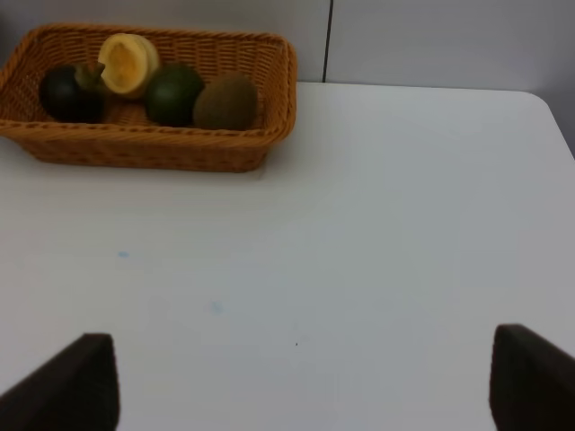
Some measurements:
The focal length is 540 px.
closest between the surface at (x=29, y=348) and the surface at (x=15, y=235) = the surface at (x=29, y=348)
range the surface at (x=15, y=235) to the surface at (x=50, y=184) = 6.6 centimeters
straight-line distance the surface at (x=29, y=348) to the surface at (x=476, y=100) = 53.4 centimeters
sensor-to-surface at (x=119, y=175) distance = 54.2 centimeters
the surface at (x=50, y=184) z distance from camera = 53.1 centimeters
